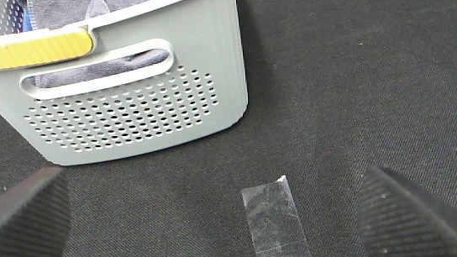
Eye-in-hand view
**Question:** Would the yellow handle have to move leftward in the picture to reach its centre?
1: yes
2: no
**Answer:** 2: no

**Question:** In an unaltered print of this photo, which half, left or right, should you tell a friend to check for the yellow handle?
1: right
2: left
**Answer:** 2: left

